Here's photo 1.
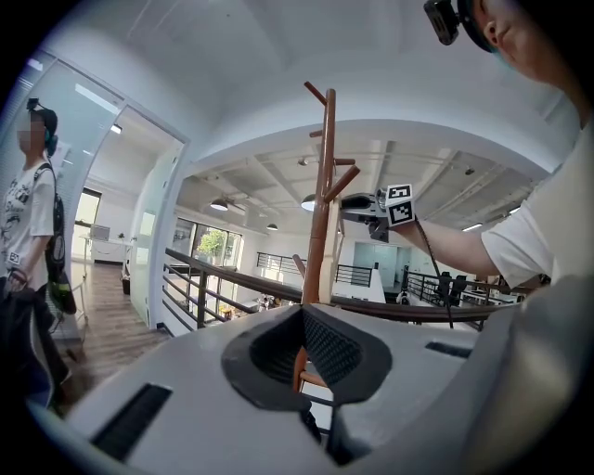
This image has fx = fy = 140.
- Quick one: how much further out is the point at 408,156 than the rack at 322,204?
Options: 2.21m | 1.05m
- 2.21m
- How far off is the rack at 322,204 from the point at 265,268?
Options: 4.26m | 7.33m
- 7.33m
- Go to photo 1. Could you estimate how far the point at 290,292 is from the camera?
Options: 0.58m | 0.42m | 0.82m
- 0.82m
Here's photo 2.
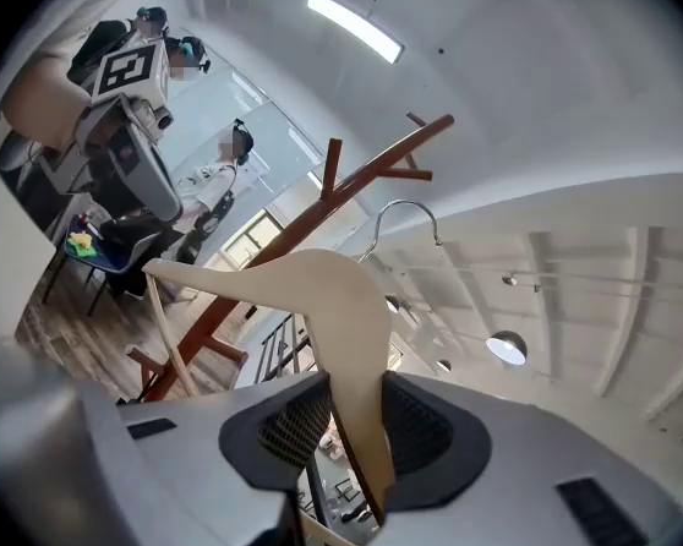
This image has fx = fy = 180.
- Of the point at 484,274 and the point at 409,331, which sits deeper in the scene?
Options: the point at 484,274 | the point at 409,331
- the point at 409,331
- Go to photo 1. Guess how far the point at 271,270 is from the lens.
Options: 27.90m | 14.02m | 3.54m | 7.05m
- 7.05m
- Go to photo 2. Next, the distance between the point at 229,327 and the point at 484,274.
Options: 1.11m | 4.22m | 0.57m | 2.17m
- 4.22m
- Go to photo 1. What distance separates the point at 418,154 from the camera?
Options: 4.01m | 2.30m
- 2.30m
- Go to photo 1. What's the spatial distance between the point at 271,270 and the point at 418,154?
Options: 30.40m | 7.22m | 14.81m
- 7.22m
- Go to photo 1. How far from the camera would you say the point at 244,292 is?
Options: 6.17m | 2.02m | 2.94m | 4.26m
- 6.17m
